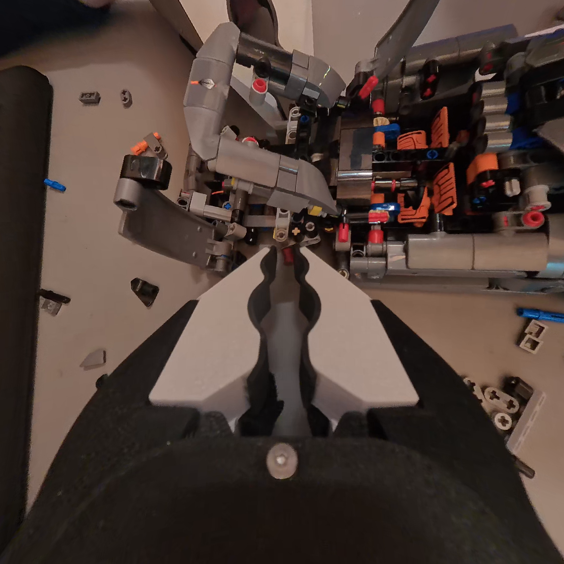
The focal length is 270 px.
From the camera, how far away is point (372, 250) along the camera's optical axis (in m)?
0.12

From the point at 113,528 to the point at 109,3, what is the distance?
0.38 meters

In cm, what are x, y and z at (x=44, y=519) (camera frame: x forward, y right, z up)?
(4.7, -4.0, -4.0)

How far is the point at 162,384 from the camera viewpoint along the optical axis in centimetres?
6.8

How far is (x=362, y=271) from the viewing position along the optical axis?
126 millimetres

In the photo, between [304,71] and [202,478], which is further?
[304,71]

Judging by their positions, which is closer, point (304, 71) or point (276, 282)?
point (304, 71)

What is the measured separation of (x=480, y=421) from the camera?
6.0cm

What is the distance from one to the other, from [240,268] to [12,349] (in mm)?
177

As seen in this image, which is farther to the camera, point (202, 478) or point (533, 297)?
point (533, 297)

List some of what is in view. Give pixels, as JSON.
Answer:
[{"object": "red pin", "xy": [288, 254]}]

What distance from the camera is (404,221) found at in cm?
13.1

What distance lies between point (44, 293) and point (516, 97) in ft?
0.93

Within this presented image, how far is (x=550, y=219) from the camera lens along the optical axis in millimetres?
100

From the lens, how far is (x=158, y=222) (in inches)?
4.41

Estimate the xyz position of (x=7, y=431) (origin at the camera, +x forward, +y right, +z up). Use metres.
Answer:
(0.168, -0.164, -0.089)

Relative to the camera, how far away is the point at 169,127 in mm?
212

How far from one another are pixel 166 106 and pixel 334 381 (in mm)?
248
